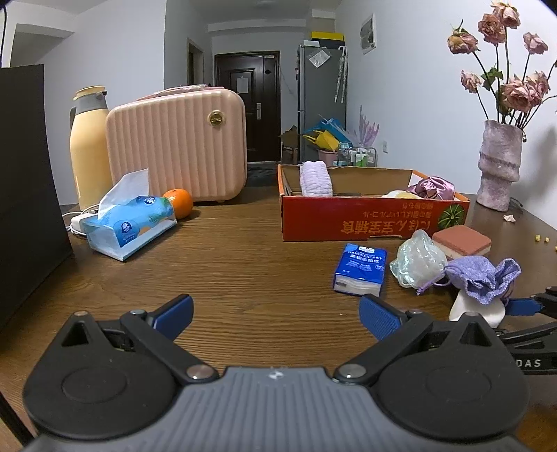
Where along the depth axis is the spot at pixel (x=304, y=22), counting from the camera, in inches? approximately 131.0 in
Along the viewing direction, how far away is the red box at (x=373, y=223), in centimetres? approximately 36.7 cm
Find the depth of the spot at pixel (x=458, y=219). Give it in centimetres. approximately 36.5 cm
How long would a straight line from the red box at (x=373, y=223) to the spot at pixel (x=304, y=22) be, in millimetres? approximately 4632 mm
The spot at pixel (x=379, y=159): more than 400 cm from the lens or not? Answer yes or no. no
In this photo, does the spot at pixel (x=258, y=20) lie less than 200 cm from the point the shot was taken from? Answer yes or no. no
